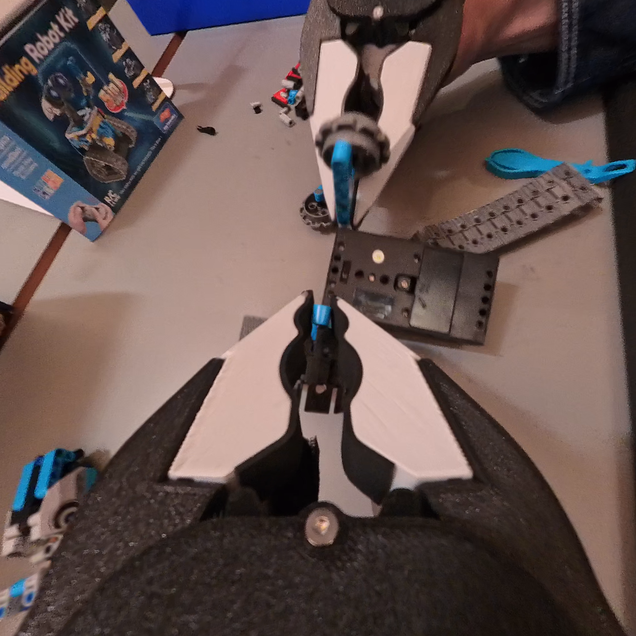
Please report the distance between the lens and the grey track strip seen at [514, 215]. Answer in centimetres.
23.0 centimetres.
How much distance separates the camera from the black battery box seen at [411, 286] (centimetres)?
19.0 centimetres.
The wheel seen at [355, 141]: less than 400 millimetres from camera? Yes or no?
Yes.
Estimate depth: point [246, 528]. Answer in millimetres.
50 millimetres.
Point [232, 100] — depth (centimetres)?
37.6 centimetres.
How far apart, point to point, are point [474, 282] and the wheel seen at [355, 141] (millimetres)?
105 millimetres.
